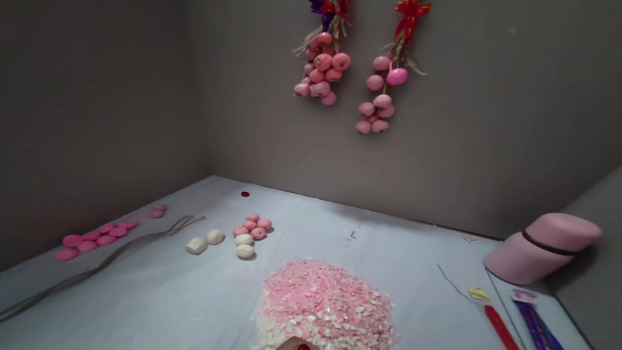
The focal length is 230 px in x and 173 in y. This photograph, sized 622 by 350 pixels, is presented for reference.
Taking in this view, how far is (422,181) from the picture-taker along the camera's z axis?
503 mm

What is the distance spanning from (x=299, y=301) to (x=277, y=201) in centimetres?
32.8

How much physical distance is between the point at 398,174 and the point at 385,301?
0.324 meters

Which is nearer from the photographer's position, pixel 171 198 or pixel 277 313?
pixel 277 313

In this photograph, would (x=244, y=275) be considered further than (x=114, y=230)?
No

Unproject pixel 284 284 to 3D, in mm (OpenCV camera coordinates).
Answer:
(-39, 213, 315)

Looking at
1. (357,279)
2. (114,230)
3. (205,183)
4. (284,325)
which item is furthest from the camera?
(205,183)

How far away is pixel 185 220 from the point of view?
451 mm

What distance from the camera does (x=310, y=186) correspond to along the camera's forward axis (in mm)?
606

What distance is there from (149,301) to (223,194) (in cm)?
33.7

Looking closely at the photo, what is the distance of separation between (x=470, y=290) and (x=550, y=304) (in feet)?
0.403

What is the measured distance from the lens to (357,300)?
0.970ft

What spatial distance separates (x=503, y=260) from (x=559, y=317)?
0.118 m

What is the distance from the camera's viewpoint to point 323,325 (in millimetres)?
251

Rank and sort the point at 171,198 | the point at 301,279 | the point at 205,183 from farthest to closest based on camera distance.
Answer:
the point at 205,183 → the point at 171,198 → the point at 301,279

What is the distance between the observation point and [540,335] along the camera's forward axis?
29.8cm

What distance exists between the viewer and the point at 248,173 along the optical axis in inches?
26.60

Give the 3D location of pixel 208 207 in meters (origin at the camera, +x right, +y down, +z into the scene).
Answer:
(-0.231, 0.099, 0.507)

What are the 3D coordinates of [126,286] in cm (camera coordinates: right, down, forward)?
(-26.1, 21.0, 29.3)

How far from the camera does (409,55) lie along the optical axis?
1.255 ft

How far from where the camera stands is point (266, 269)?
1.158 feet

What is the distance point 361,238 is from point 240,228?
0.802 feet

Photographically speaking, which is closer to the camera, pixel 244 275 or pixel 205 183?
pixel 244 275
